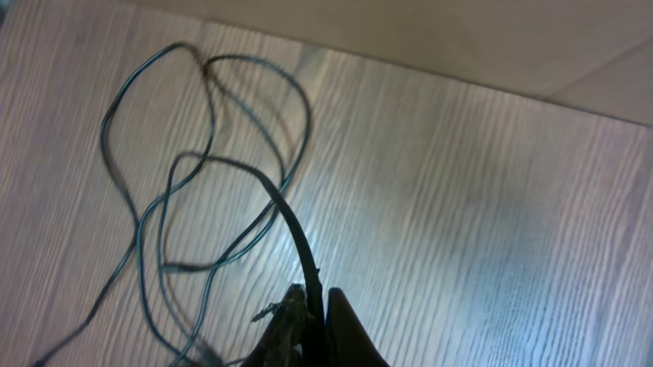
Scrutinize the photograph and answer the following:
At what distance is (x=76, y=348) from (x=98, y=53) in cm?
34.8

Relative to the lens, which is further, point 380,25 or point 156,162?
point 156,162

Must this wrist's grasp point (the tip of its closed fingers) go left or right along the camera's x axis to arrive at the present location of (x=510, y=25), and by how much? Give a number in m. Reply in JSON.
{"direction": "right", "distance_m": 0.137}

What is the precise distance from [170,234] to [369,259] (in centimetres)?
22.5

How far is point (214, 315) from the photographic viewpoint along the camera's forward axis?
0.366 m

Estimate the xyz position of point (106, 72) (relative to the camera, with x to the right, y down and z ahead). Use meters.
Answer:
(-0.260, -0.131, 0.392)

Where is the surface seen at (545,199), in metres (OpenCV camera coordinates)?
(0.230, 0.018, 0.341)

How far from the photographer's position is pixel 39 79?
1.312 ft

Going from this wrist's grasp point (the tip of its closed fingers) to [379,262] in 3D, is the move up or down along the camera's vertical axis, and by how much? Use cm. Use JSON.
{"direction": "down", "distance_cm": 5.1}

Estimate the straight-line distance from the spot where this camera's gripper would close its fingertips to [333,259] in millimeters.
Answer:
267

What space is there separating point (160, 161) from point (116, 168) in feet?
0.181

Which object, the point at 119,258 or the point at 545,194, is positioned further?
the point at 119,258

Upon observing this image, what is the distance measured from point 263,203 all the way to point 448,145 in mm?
209

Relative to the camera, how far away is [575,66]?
274mm

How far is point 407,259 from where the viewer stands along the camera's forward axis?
35.0 cm

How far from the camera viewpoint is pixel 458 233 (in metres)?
0.347

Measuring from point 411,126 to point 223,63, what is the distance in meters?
0.224

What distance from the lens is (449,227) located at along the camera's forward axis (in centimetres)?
34.8

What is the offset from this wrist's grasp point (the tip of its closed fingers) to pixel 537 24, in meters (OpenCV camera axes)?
(0.151, -0.146, 0.137)

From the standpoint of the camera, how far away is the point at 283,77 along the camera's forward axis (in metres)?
0.372

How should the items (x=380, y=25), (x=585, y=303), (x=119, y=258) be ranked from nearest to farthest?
(x=380, y=25)
(x=585, y=303)
(x=119, y=258)

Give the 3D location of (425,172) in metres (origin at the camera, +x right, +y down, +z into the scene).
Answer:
(0.109, -0.010, 0.353)

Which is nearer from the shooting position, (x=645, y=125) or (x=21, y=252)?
(x=645, y=125)

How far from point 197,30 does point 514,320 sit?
473 millimetres

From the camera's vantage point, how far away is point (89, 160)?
38.9 centimetres

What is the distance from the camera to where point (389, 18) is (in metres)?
0.275

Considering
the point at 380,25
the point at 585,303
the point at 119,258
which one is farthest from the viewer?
the point at 119,258
